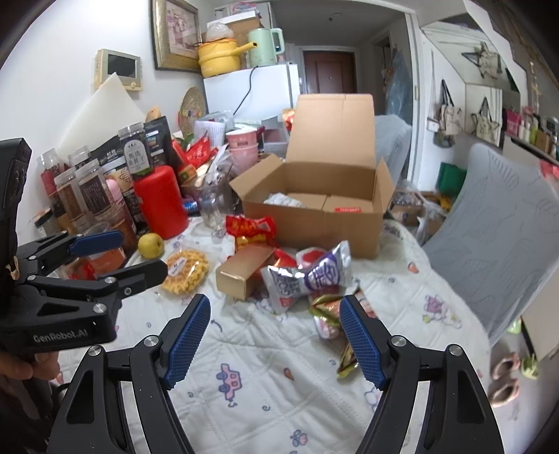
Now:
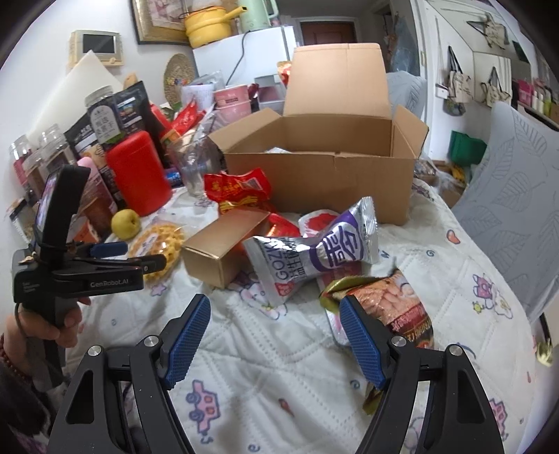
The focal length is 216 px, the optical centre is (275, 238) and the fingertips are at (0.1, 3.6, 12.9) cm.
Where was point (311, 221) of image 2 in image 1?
[305, 256]
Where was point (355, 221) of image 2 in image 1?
[335, 258]
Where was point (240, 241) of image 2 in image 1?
[258, 269]
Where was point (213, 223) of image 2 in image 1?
[235, 254]
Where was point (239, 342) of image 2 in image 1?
[256, 335]
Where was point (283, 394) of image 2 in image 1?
[287, 364]
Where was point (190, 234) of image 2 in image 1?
[215, 260]
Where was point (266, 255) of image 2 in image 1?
[275, 279]
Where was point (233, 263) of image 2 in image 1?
[250, 283]
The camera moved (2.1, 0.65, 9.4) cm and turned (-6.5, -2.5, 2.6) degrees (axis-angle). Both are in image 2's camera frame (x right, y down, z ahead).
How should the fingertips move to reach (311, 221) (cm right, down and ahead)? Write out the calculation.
Same point in image 1: (305, 256)
Lens distortion: small
Without the rotation = (305, 256) rotated by (6.5, 2.5, -2.6) degrees = (315, 230)
Disparity in y = 230 − 221 = 9 px, too small to triangulate
Depth by eye ≈ 24.0 cm
Right of the camera = (x − centre x) × depth ÷ focal length = (311 − 275) × 24.0 ÷ 216 = 4.0 cm
Down from the camera = (y − centre y) × depth ÷ focal length = (221 − 238) × 24.0 ÷ 216 = -1.9 cm
Offset = (right, down, depth) − fingertips = (4.0, -1.9, 24.0) − (0.1, 3.6, 12.9) = (3.9, -5.5, 11.1) cm
Between the fingers? no
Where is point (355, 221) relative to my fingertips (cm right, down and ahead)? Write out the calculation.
Same point in image 1: (335, 258)
Lens distortion: too large to triangulate
Depth by eye ≈ 17.8 cm
Right of the camera ≈ 7.0 cm
Down from the camera ≈ -1.4 cm
Offset = (right, down, depth) − fingertips = (7.0, -1.4, 17.8) − (0.1, 3.6, 12.9) = (6.9, -5.0, 4.9) cm
Between the fingers? no
